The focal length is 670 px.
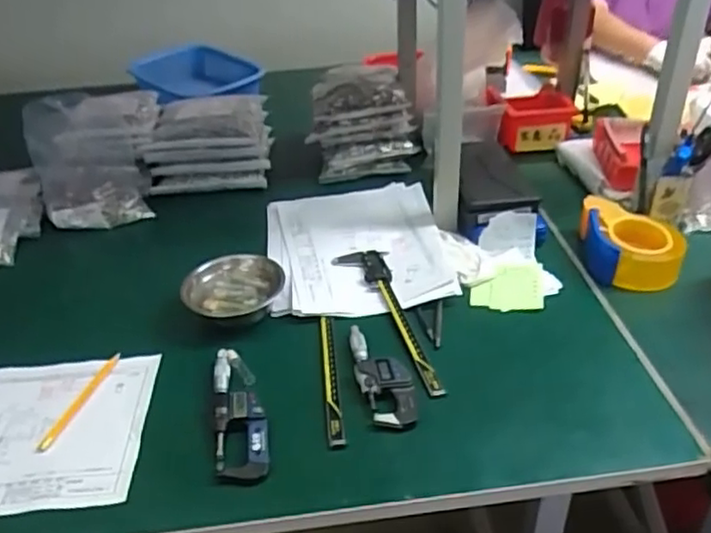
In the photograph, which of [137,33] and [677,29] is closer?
[677,29]

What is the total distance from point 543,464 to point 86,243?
75.6 cm

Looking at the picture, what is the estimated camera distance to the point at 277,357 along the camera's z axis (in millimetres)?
797

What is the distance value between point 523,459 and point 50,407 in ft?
1.637

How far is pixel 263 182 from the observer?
106.0cm

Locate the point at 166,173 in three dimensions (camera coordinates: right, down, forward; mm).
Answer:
(-290, -142, 1026)

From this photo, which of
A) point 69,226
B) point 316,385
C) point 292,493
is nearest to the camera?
point 292,493

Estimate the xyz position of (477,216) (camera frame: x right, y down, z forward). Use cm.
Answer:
(16.4, -6.7, 90.1)

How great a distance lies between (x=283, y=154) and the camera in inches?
41.83

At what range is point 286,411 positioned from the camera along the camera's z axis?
716 mm

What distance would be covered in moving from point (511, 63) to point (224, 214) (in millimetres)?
664

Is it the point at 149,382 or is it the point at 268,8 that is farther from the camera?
the point at 268,8

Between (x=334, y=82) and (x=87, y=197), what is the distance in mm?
417

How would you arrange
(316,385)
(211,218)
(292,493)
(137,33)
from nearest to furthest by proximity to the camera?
(292,493) < (316,385) < (211,218) < (137,33)

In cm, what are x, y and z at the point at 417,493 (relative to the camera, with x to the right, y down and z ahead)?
(5.7, 20.9, 61.9)

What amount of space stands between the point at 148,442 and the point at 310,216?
0.424 m

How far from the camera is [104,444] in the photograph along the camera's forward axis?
26.97 inches

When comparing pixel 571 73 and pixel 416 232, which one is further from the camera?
pixel 571 73

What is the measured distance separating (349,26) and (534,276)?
573 millimetres

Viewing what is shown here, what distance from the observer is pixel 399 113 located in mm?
1011

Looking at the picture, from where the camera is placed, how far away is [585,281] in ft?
2.830

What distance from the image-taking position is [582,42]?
3.687 ft

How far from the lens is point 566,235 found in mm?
942
